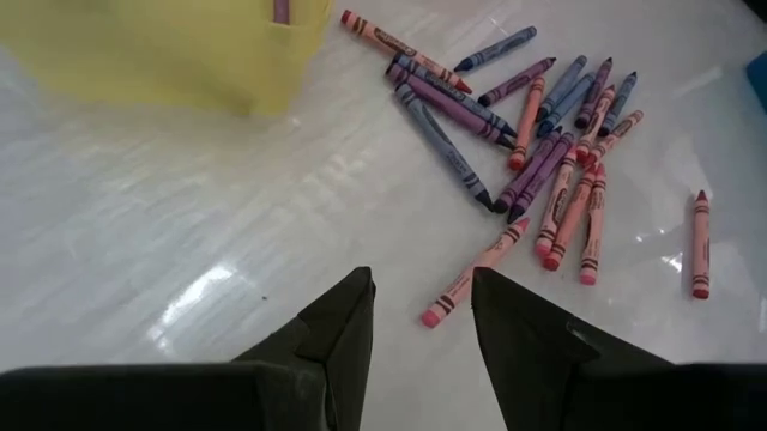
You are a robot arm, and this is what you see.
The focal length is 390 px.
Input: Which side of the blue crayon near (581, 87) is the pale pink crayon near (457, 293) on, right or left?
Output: left
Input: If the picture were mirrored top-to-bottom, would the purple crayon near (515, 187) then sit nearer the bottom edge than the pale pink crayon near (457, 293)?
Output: yes
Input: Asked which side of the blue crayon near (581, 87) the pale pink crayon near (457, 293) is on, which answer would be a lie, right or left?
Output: right
